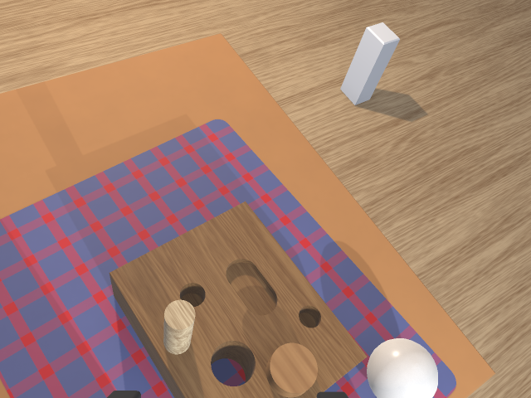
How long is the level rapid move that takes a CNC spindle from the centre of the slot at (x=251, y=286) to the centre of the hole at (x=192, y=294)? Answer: 6 cm
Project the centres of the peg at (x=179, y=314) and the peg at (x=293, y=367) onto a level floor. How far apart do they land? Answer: 10 cm
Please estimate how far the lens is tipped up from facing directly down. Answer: 35 deg
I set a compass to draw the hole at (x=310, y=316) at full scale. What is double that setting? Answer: 2 cm
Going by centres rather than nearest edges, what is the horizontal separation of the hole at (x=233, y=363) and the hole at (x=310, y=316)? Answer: 9 cm
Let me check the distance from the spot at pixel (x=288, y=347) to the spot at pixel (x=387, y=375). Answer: 10 cm
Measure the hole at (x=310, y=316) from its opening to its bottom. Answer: 2 cm
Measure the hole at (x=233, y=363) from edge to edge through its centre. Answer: 4 cm
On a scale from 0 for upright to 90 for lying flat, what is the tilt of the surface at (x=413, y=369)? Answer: 81 deg
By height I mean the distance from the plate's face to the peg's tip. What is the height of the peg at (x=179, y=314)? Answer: 7 cm
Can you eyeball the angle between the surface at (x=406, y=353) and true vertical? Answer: 67 deg
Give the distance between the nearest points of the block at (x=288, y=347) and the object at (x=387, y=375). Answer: 1 cm
